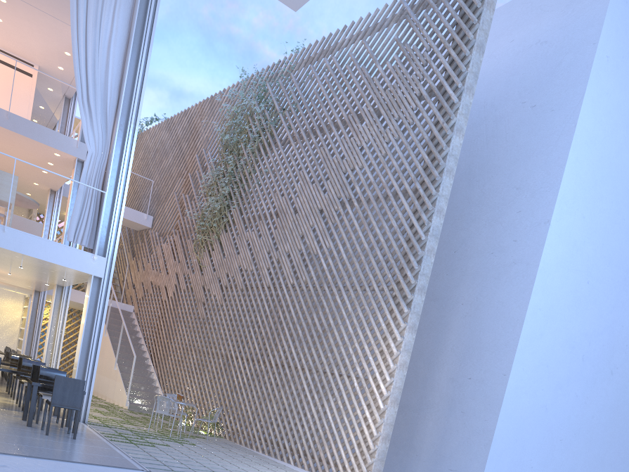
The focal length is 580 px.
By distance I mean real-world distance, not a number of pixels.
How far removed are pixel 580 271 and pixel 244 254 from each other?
348cm

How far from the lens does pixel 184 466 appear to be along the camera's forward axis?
3.69 metres

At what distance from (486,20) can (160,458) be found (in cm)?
411

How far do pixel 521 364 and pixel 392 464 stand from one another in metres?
1.66

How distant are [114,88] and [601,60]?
3913 millimetres

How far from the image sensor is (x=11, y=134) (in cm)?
680

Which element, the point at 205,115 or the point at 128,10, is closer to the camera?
the point at 128,10

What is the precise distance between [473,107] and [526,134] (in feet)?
2.90

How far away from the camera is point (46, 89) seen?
8.87 metres

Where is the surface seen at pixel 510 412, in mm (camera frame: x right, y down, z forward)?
(1695, 1413, 4820)

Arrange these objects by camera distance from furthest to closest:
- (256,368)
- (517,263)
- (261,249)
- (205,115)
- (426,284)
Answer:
(205,115), (261,249), (256,368), (517,263), (426,284)

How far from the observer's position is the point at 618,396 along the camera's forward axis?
5.65 metres

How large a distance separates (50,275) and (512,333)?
171 inches

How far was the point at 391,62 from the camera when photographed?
5999mm

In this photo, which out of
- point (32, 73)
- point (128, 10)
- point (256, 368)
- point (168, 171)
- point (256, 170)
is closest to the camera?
point (128, 10)

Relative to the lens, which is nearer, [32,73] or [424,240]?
[424,240]

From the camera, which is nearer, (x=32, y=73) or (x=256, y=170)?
(x=256, y=170)

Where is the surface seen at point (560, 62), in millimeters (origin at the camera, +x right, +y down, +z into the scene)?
(2057, -1332, 5775)

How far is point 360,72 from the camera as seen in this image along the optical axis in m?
6.20

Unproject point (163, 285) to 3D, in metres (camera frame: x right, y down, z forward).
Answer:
(-2.09, 0.64, 8.42)

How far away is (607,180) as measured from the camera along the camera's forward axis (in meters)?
5.56

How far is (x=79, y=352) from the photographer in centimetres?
494

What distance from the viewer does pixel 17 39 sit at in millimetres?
7765
